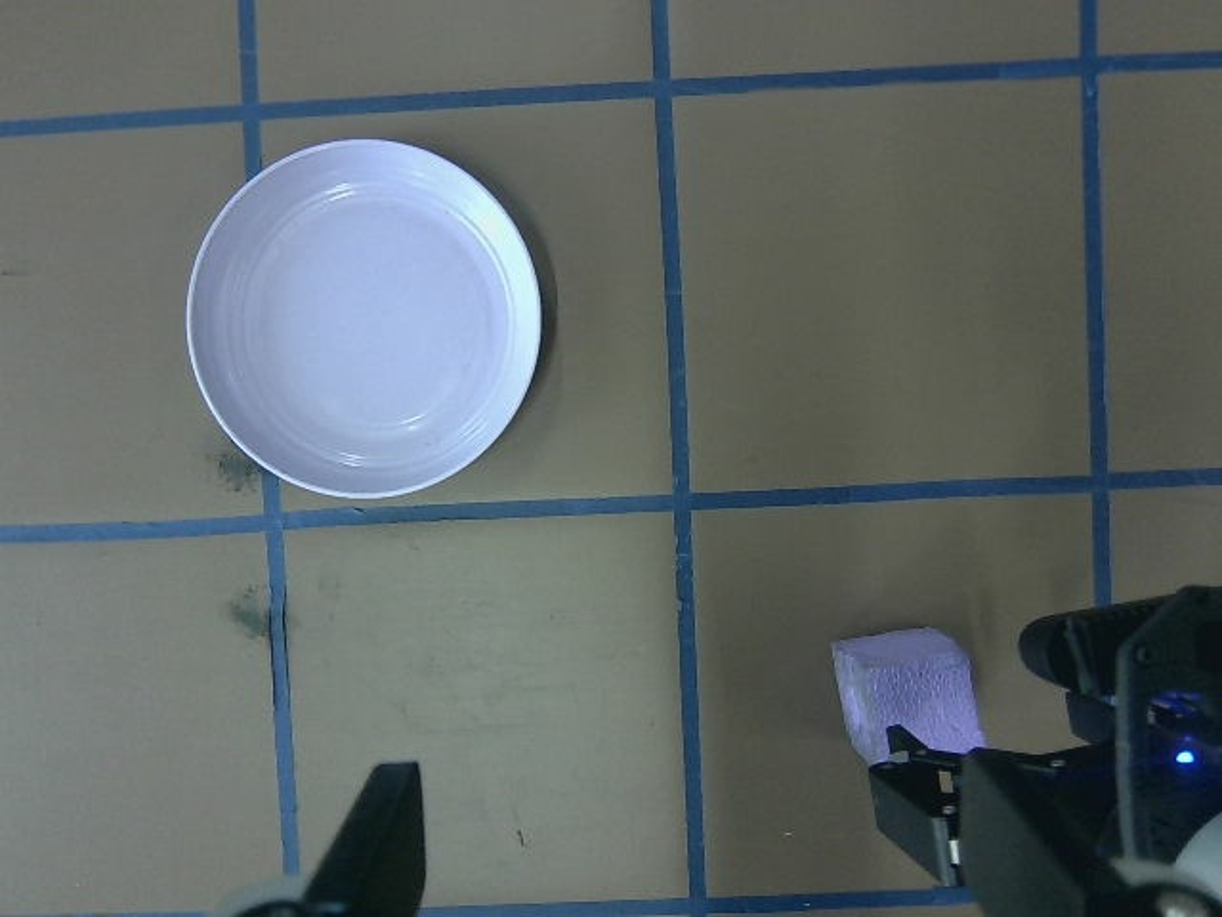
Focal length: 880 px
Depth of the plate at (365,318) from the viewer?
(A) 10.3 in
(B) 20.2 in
B
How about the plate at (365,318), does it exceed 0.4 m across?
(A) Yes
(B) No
B
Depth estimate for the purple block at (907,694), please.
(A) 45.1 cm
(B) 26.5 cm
A
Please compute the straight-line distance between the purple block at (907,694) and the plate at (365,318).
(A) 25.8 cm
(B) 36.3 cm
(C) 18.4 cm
B
